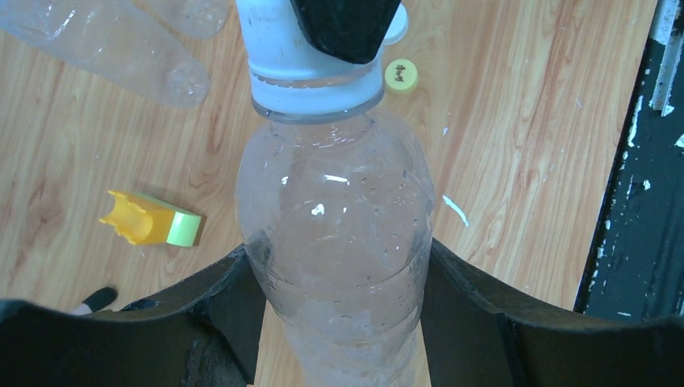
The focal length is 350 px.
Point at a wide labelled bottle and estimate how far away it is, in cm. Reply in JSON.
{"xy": [335, 191], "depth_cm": 8.3}
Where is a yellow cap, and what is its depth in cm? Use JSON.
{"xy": [402, 72], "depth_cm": 31.3}
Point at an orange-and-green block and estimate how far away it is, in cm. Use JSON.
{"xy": [150, 222], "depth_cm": 30.7}
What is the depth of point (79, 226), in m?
0.39
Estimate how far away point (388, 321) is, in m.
0.10
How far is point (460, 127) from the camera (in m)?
0.31
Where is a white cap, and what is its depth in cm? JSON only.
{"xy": [288, 64], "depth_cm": 6.6}
